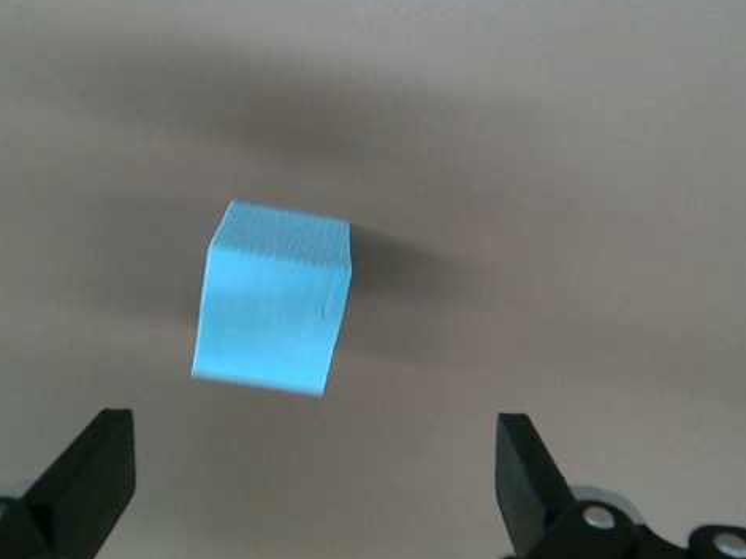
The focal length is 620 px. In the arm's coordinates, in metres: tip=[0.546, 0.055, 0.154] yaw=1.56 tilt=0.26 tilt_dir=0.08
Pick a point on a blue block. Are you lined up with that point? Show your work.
Blue block: pixel (279, 263)
Spot straight below the gripper: (324, 264)
Gap right in the picture ≈ -0.018 m
Gap up in the picture ≈ 0.003 m
Picture right, in the arm's axes = (cos(yaw), sin(yaw)) = (cos(1.56), sin(1.56)) = (0.011, 1.000)
Picture up, in the arm's axes = (-sin(yaw), cos(yaw)) = (-1.000, 0.011)
Move = gap right * picture right + gap up * picture up = -0.018 * (0.011, 1.000) + 0.003 * (-1.000, 0.011) = (-0.003, -0.018) m
New position = tip + move = (0.546, 0.055) + (-0.003, -0.018) = (0.543, 0.037) m
Length of the move = sqrt((-0.003)^2 + (-0.018)^2) = 0.018 m
Lined up (within 0.02 m)? 0.018 < 0.02, so yes
